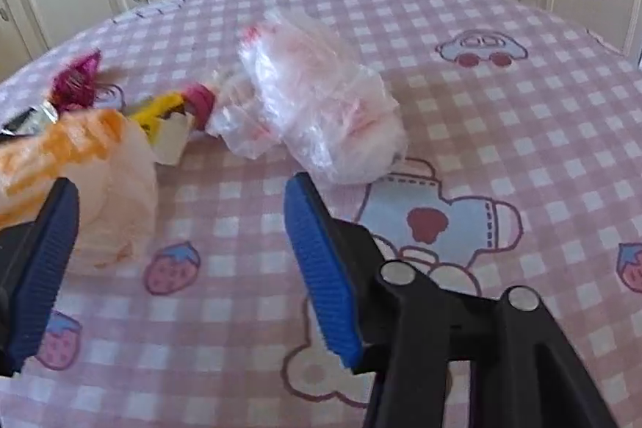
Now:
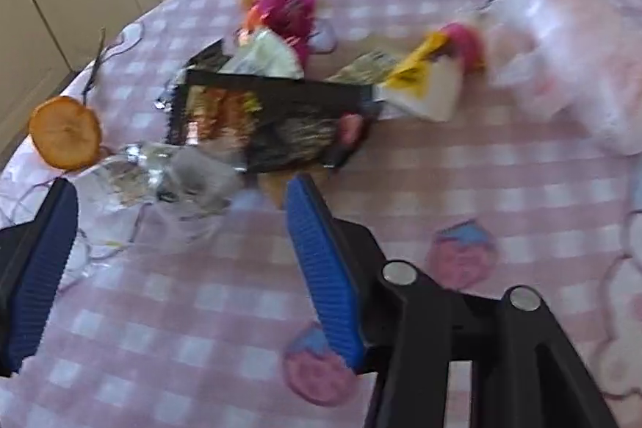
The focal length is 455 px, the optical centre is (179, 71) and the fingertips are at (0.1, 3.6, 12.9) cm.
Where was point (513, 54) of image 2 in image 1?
[228, 106]
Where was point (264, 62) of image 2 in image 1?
[43, 126]
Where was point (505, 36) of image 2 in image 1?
[235, 90]
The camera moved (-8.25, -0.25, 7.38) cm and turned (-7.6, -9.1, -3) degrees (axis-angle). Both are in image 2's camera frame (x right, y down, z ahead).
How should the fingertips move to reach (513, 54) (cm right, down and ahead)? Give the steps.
Same point in image 1: (228, 106)
Lens distortion: too large to triangulate
Depth by eye ≈ 16.5 cm
Right of the camera ≈ 15.1 cm
Down from the camera ≈ -0.8 cm
Offset = (right, down, depth) - fingertips = (15.1, -0.8, 16.5) - (0.1, 3.6, 12.9) = (15.0, -4.4, 3.6) cm
Would the fingertips close on that exact spot? no
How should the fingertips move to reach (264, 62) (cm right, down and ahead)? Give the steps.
Same point in image 1: (43, 126)
Lens distortion: small
Corrected for the turn = (43, 126) rotated by (7.6, 9.1, 3) degrees = (118, 59)
Parallax in x = 118 - 264 = -146 px
Pixels from centre = 118 - 179 = -61 px
Depth = (focal length × move right - pixels from centre × move ahead) / parallax = (455 × (-8.25) - (-61) × 7.38) / (-146) = (-3753.75 - (-450.18)) / (-146) = -3303.57 / (-146) = 22.6 cm
Right of the camera = (x - centre x) × depth / focal length = (264 - 179) × 22.6 / 455 = 4.2 cm
Down from the camera = (y - centre y) × depth / focal length = (62 - 71) × 22.6 / 455 = -0.4 cm
Offset = (right, down, depth) - fingertips = (4.2, -0.4, 22.6) - (0.1, 3.6, 12.9) = (4.1, -4.0, 9.7) cm
Would the fingertips close on that exact spot? no
